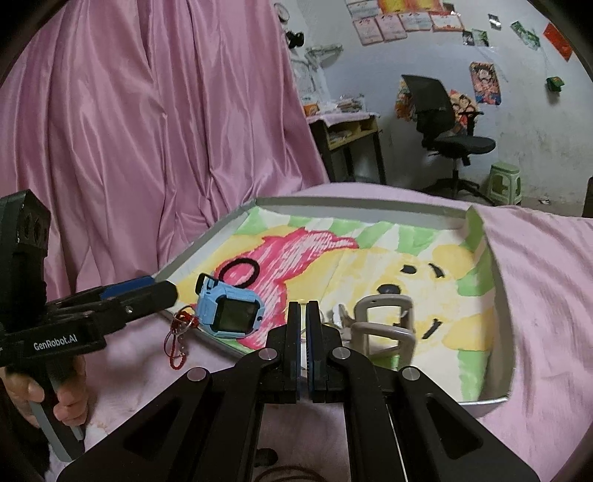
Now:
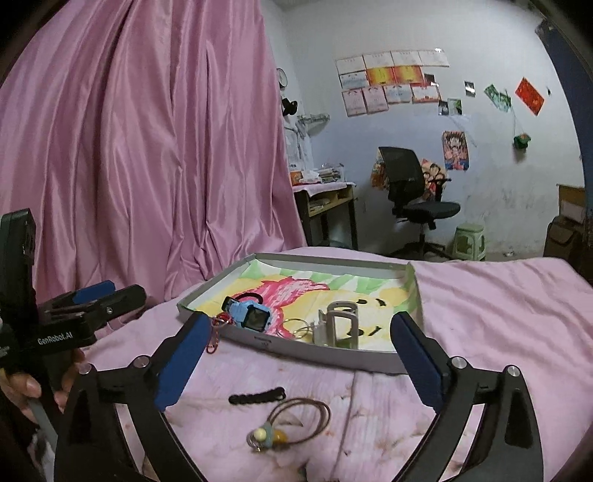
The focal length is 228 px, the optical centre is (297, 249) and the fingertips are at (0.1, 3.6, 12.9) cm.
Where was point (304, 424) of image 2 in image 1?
out of view
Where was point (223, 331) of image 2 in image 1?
[192, 334]
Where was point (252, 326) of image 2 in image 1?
[230, 326]
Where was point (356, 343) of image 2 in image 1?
[409, 357]
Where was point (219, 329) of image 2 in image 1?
[182, 334]
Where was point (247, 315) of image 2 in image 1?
[217, 314]
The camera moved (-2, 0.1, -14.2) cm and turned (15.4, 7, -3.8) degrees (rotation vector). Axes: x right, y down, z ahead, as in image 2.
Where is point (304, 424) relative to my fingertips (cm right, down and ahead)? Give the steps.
Same point in image 1: out of view, so can't triangulate
Depth by eye ~ 16.2 cm
Right of the camera ~ 0.6 cm
Down from the camera ~ 15.9 cm
From the fingertips = (right, down, depth) - fingertips = (0.6, 15.9, 16.2) - (0.1, 3.6, 12.9) = (0.5, 12.3, 3.3) cm
Between the fingers? no
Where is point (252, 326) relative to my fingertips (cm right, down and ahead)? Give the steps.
Same point in image 1: (230, 326)
Lens distortion: small
With the camera's turn undone = (230, 326) rotated by (-15.4, -7, 3.8) degrees = (177, 403)
Parallax in y = 403 - 326 = 77 px
Pixels from centre = 403 - 249 = 154 px
Depth = (focal length * move down - pixels from centre * move ahead) / parallax = (228 * 0.1 - 154 * (-14.2)) / 77 = (22.8 - (-2186.8)) / 77 = 2209.6 / 77 = 28.7 cm
Right of the camera ~ -6.1 cm
Down from the camera ~ 10.1 cm
From the fingertips = (right, down, depth) - fingertips = (-6.1, 10.1, 28.7) - (0.1, 3.6, 12.9) = (-6.2, 6.5, 15.8) cm
Between the fingers? no
